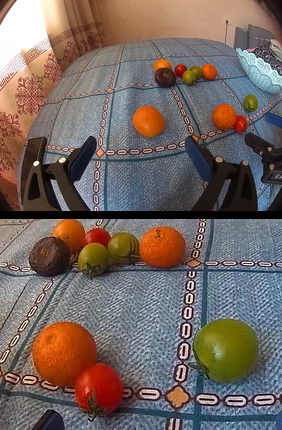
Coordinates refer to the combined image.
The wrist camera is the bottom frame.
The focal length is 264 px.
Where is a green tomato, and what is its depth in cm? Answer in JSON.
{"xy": [226, 350], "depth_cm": 12.9}
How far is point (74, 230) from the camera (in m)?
0.24
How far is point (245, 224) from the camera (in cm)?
27.3
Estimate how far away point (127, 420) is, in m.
0.13
